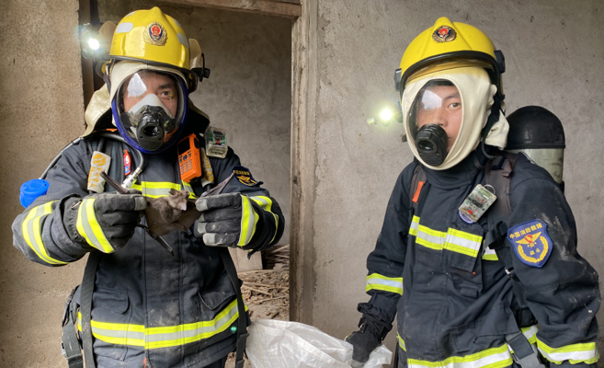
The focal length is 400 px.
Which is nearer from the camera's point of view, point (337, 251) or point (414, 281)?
point (414, 281)

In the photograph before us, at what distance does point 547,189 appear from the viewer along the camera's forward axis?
1.55 m

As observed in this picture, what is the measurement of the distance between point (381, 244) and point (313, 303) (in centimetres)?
123

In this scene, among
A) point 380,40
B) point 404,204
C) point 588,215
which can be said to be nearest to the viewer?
point 404,204

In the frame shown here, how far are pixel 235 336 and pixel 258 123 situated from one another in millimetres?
5582

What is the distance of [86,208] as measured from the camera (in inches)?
51.2

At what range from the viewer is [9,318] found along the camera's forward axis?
2.43 metres

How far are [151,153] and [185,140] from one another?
0.54ft

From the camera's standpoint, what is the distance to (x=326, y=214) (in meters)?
3.10

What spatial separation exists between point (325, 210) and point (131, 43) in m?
1.85

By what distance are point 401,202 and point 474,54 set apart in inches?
30.3

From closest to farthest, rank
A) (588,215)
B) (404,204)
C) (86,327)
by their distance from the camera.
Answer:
(86,327)
(404,204)
(588,215)

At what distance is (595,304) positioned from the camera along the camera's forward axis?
1491 mm

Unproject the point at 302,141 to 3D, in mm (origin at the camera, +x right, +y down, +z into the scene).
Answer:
(7, -322, 3037)

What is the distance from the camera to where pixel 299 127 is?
3.06m

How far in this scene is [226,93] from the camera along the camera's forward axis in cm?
683

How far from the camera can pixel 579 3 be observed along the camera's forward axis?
11.5 feet

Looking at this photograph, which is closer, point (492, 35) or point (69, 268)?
point (69, 268)

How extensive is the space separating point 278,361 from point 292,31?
2.27m

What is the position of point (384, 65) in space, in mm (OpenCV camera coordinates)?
(634, -905, 3089)

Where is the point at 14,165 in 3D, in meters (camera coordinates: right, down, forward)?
(-1.67, -0.11, 2.33)

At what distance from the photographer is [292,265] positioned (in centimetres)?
321

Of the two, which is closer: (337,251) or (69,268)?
(69,268)
